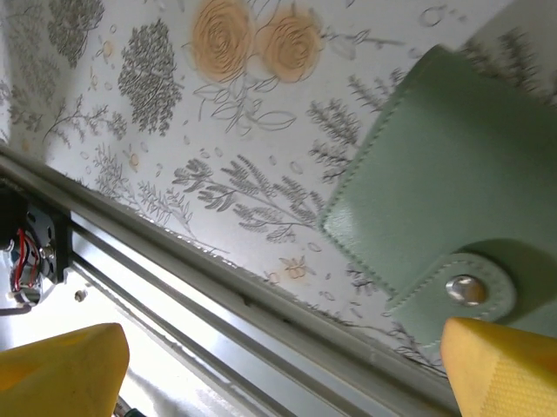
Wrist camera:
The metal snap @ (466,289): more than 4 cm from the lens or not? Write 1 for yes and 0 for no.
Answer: 1
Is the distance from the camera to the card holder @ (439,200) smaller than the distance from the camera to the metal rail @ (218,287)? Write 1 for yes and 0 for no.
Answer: 1
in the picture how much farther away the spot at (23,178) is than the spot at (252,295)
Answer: 14.1 cm
